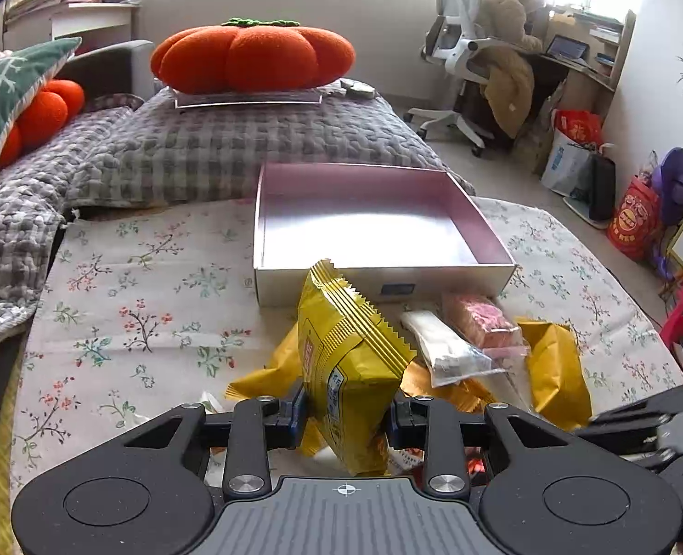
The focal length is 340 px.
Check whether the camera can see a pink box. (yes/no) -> yes
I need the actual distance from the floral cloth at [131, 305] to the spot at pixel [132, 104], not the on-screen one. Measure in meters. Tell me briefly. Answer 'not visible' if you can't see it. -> Close to 0.588 m.
